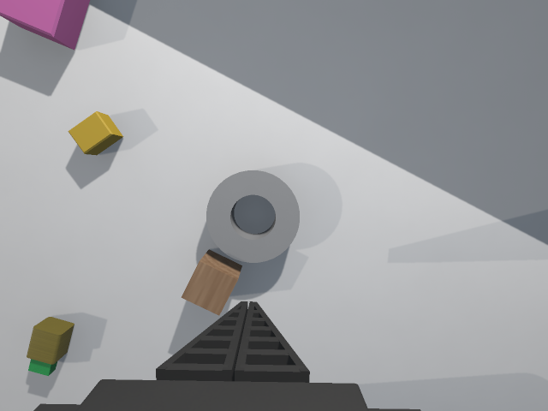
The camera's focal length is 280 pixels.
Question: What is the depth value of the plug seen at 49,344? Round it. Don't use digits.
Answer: Twenty-one centimetres.

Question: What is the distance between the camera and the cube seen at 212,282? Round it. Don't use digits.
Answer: Nineteen centimetres.

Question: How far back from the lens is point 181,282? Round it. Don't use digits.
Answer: Twenty-two centimetres.

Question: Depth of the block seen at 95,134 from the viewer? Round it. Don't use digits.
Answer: Nineteen centimetres.

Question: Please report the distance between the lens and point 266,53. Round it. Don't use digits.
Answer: Twenty centimetres.

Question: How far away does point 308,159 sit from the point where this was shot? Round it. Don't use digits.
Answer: Twenty-one centimetres.

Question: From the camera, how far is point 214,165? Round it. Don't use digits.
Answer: Twenty-one centimetres.

